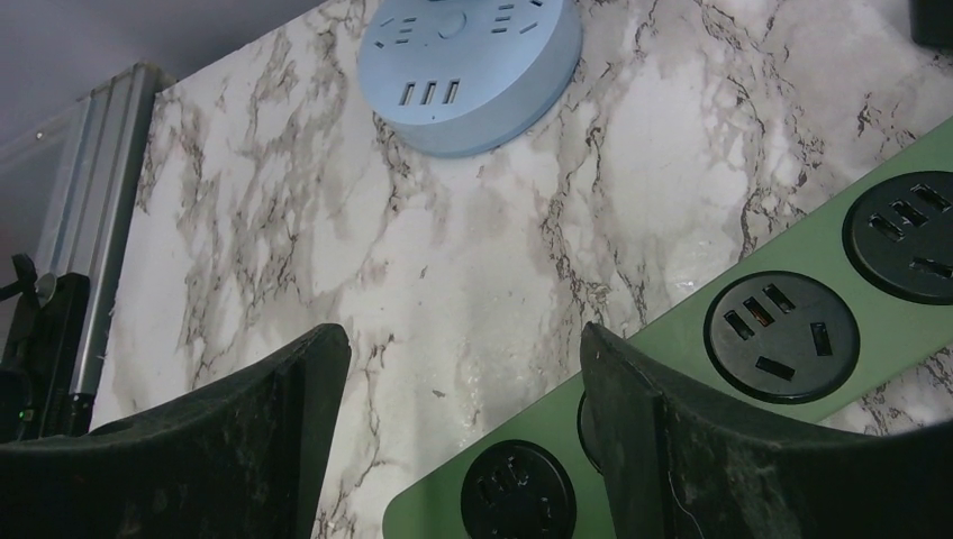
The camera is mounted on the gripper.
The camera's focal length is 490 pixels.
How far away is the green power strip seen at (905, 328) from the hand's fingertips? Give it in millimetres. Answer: Around 116 millimetres
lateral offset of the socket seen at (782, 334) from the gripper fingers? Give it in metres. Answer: 0.09 metres right
